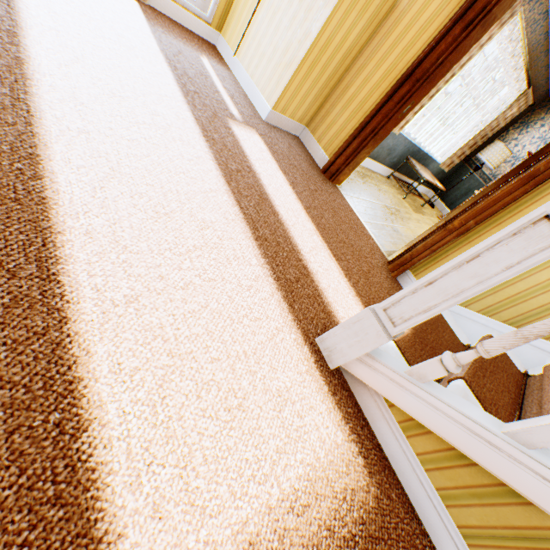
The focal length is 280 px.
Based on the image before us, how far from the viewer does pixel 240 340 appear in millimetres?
1379

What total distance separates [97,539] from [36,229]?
1.08 metres

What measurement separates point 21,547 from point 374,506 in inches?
52.2

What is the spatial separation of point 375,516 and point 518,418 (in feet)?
3.43

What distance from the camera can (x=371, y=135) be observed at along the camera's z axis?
3139 mm

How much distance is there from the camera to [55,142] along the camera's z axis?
140 cm

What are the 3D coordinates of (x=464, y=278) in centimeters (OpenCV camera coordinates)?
(79, 1, 115)

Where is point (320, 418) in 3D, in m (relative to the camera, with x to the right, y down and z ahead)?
(0.23, 0.73, 1.40)

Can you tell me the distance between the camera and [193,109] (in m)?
2.48

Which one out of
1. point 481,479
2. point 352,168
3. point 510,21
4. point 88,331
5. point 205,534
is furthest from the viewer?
point 510,21

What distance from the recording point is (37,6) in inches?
77.4

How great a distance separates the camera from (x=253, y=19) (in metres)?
3.41

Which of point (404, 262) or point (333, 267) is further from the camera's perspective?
point (404, 262)

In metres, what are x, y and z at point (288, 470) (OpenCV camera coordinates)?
(0.06, 0.82, 1.16)

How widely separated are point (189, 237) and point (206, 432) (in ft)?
3.26

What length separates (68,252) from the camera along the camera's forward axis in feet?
3.71

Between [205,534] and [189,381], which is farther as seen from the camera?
[189,381]

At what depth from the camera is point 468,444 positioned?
3.93 feet

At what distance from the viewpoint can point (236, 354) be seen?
1.32m

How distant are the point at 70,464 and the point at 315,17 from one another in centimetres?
387

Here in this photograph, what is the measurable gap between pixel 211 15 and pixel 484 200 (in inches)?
162

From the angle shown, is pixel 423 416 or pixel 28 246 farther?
pixel 423 416

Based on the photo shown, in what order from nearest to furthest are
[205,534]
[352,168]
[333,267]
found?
1. [205,534]
2. [333,267]
3. [352,168]
